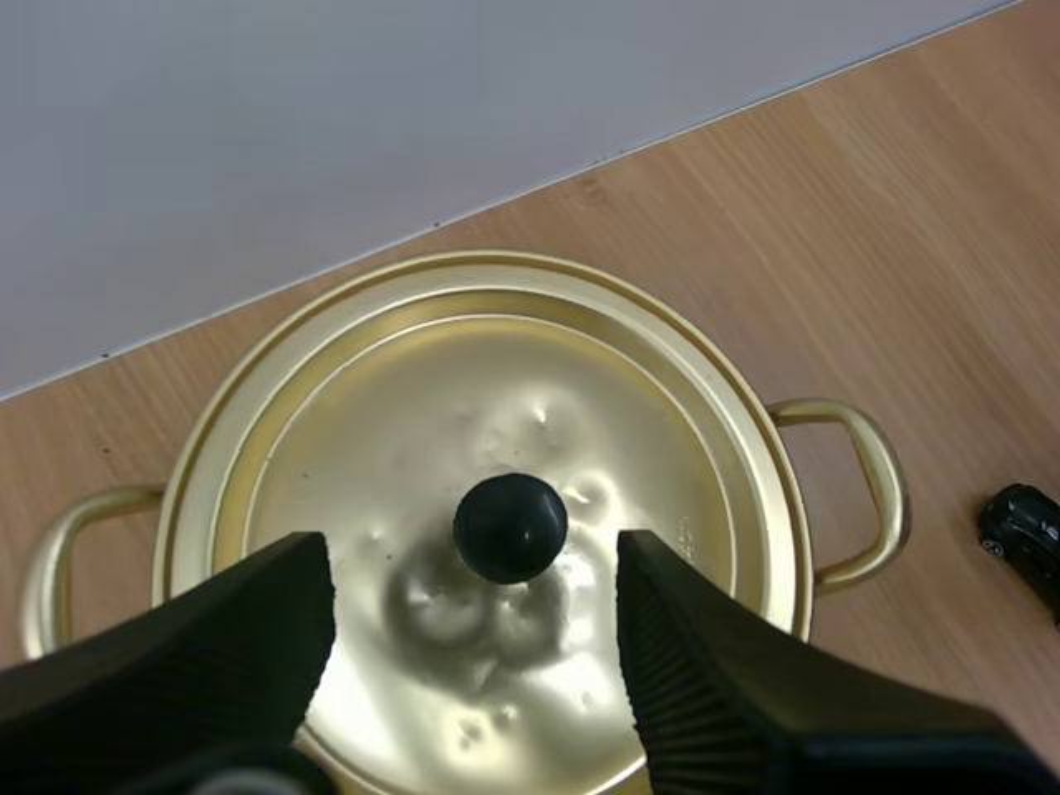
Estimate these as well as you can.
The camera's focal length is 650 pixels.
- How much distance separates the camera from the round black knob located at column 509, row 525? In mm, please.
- Approx. 144 millimeters.
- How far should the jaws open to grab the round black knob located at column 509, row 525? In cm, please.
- Approx. 2.5 centimeters.
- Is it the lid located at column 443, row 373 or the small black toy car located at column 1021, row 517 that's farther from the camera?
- The small black toy car.
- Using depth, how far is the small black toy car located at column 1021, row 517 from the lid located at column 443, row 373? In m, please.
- Approx. 0.232 meters.
